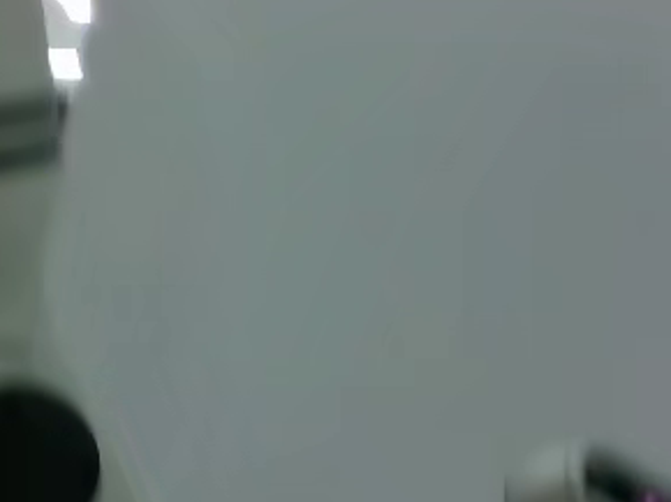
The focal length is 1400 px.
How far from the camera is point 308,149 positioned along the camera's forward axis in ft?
2.457

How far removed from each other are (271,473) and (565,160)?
0.227m

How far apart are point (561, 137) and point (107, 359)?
270 mm

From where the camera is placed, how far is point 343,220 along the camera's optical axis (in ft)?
2.452

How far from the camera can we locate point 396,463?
744mm

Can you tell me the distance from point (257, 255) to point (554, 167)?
0.162m

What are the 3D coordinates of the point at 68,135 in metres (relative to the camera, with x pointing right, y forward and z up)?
(-0.146, 0.763, 0.063)

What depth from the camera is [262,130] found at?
75.1 cm

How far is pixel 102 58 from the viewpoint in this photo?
0.760 metres

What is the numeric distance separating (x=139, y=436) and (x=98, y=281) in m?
0.088

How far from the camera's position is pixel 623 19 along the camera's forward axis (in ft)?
2.399

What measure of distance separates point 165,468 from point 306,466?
3.07 inches

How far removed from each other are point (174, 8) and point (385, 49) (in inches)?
4.54

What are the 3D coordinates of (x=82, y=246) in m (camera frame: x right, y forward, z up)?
(-0.139, 0.762, 0.003)

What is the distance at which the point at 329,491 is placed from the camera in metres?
0.748

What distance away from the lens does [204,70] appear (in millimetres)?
754

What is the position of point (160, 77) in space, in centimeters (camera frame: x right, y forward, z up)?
(-9.4, 75.7, 9.3)

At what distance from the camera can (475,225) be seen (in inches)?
29.14
